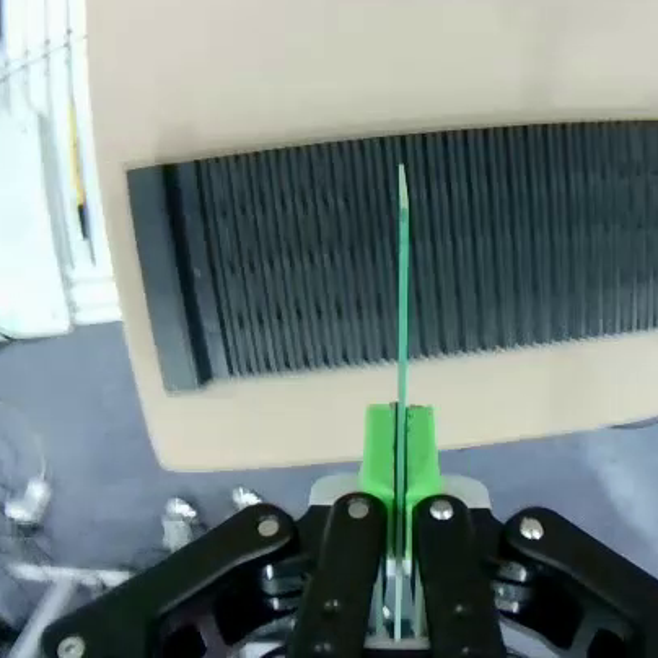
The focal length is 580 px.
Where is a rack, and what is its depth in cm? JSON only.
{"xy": [567, 251], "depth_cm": 45.4}
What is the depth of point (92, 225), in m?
0.58
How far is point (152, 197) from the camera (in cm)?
40.7
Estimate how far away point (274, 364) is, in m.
0.46
